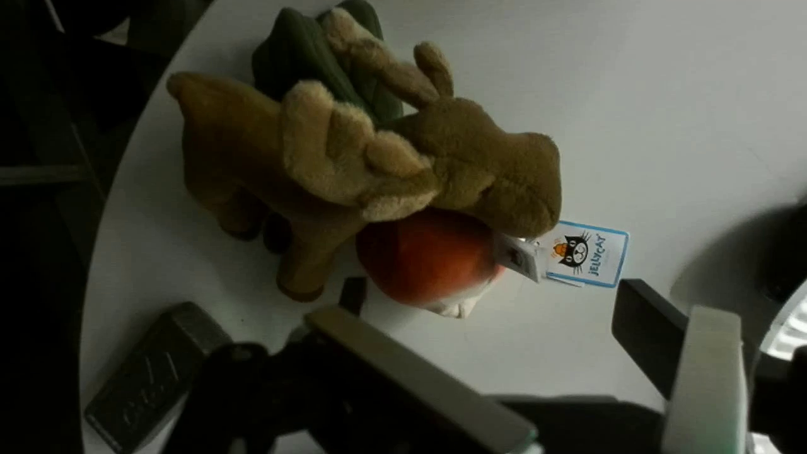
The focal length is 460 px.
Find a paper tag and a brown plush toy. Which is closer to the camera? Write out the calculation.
Paper tag: at (587, 248), depth: about 26.2 cm
Brown plush toy: at (295, 158), depth: about 16.8 cm
Depths: 16.8 < 26.2
Closer to the camera: brown plush toy
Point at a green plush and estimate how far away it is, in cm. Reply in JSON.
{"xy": [292, 58], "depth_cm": 24.7}
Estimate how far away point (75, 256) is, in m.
1.538
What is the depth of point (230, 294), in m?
0.339
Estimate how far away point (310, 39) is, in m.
0.247
